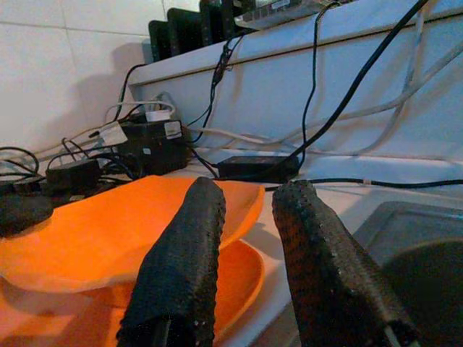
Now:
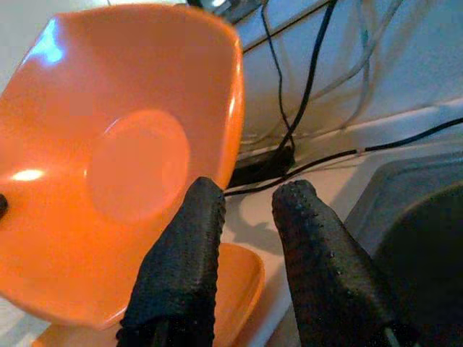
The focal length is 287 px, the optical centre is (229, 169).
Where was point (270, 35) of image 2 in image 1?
[317, 44]
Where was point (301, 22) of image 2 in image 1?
[351, 42]
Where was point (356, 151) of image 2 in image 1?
[362, 181]
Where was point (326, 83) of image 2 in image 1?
[356, 108]
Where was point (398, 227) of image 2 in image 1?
[393, 264]
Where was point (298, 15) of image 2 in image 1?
[350, 35]
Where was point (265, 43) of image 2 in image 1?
[308, 51]
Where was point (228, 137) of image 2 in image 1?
moved
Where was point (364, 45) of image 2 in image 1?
[406, 84]
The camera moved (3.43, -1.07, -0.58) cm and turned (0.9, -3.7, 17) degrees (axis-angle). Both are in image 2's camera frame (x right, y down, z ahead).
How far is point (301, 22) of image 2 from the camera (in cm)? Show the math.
In image 1: (351, 42)
Lens distortion: small
Without the rotation = (351, 42) rotated by (-0.9, 3.7, -17) degrees = (329, 11)
Shift in x = 329 - 301 = 28 px
Pixels from centre = 329 - 229 = 100 px
Depth = (focal length * move right - pixels from centre * move ahead) / shift = (287 * 3.43 - 100 * (-0.58)) / 28 = (984.41 - (-58)) / 28 = 1042.41 / 28 = 37.2 cm
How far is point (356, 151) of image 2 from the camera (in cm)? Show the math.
In image 1: (362, 181)
Lens distortion: small
Without the rotation = (362, 181) rotated by (-0.9, 3.7, -17) degrees = (383, 142)
Shift in x = 383 - 356 = 27 px
Pixels from centre = 383 - 229 = 154 px
Depth = (focal length * move right - pixels from centre * move ahead) / shift = (287 * 3.43 - 154 * (-0.58)) / 27 = (984.41 - (-89.32)) / 27 = 1073.73 / 27 = 39.8 cm
